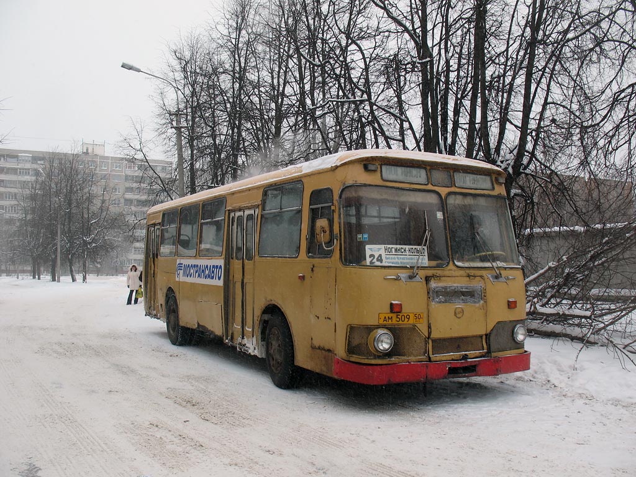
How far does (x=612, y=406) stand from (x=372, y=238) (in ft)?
11.0

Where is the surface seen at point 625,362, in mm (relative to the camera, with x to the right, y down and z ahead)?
(4424, 1781, 8508)

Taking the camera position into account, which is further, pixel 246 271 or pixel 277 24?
pixel 277 24

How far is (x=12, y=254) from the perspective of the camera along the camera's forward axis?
61844 millimetres

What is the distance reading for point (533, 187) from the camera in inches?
525

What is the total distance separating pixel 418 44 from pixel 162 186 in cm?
1636

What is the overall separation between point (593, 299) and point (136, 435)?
743 cm

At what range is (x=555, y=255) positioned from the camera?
1061 cm

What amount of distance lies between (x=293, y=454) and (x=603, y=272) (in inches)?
270

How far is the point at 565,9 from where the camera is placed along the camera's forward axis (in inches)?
479

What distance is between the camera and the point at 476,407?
22.4 ft

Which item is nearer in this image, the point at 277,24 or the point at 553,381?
the point at 553,381

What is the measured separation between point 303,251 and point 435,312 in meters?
1.85

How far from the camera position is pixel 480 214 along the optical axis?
24.1 ft

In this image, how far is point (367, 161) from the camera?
679cm

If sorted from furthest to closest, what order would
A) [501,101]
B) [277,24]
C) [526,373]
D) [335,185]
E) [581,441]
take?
[277,24] → [501,101] → [526,373] → [335,185] → [581,441]

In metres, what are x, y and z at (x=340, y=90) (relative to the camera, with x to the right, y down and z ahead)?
(0.64, -4.30, 17.23)

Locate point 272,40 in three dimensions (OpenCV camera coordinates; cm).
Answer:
(-136, -589, 1761)

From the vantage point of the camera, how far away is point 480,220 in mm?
7320

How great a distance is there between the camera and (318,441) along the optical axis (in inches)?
218

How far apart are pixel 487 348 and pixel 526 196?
6.65 m

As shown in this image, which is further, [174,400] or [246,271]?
[246,271]

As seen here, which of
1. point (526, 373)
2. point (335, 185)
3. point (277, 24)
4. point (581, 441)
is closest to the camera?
point (581, 441)
